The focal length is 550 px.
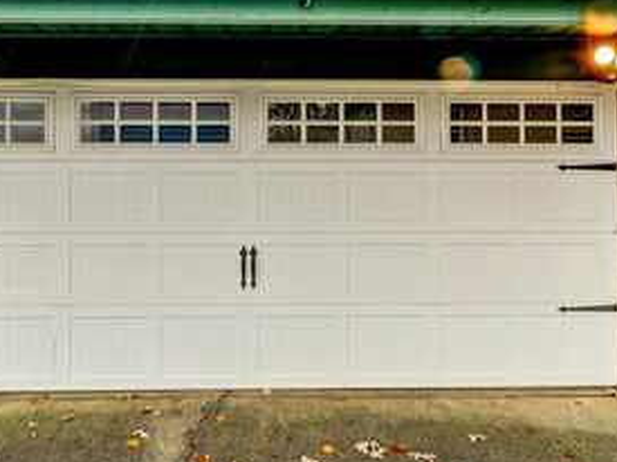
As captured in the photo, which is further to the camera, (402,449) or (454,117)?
(454,117)

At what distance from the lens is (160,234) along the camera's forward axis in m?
3.74

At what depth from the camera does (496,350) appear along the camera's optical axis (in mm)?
4032

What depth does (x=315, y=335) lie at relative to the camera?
3.91 metres

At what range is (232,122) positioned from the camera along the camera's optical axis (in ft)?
12.2

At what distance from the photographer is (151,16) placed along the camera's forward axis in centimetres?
256

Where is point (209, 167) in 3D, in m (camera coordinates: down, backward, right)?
(-0.46, -3.73, -0.69)

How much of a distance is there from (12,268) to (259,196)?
1744mm

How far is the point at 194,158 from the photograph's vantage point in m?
3.71

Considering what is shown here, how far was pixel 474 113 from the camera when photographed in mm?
3861

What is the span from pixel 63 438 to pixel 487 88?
3.47 meters

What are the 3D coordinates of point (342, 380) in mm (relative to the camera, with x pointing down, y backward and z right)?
(1000, -3951, 210)

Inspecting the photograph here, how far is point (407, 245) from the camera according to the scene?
12.8ft

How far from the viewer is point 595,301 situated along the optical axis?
4047mm

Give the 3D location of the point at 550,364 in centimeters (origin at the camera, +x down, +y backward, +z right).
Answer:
(89, -407, 165)

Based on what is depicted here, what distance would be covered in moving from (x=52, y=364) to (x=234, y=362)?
4.06 ft

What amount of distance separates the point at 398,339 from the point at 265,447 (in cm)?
122

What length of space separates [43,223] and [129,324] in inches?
35.5

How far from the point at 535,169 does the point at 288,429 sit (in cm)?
239

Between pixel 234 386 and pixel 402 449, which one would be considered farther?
pixel 234 386
